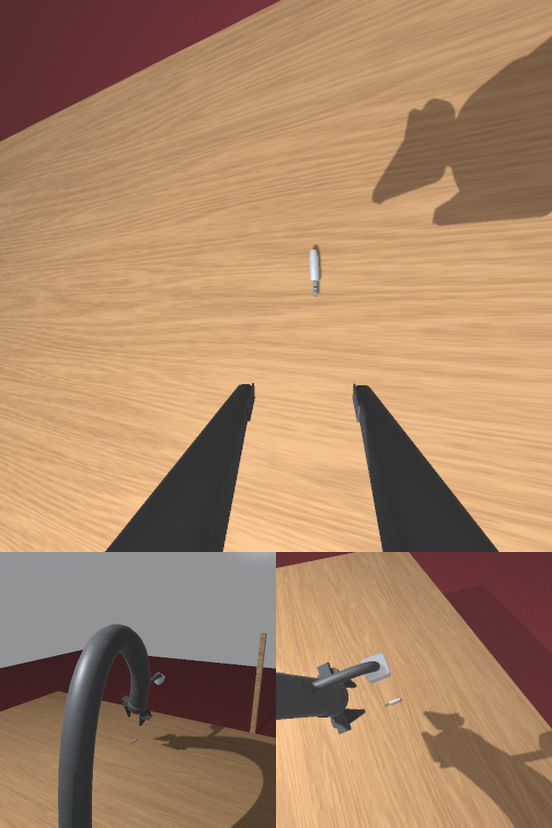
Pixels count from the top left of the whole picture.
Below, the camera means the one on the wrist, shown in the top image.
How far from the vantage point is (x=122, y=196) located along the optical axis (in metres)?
0.477

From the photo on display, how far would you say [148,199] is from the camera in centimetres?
44.6

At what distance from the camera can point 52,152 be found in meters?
0.601

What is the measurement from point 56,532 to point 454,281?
22.40 inches

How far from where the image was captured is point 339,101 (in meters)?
0.313

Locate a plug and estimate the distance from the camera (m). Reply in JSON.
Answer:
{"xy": [314, 269], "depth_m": 0.295}

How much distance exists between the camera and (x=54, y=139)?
23.74 inches

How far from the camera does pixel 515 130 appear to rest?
0.230m

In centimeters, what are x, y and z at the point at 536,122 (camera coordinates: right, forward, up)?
(18.7, 22.4, 11.0)

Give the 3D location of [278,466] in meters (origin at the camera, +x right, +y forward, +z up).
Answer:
(0.004, 0.297, -0.170)

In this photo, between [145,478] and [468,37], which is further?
[145,478]

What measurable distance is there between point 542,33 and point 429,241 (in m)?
0.169

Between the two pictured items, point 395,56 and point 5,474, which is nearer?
point 395,56

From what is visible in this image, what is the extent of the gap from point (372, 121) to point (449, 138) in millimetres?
70

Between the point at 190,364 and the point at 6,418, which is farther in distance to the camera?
the point at 6,418

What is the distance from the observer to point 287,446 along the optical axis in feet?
0.968

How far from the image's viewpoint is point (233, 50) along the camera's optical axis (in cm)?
40.0

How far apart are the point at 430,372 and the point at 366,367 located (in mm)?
50
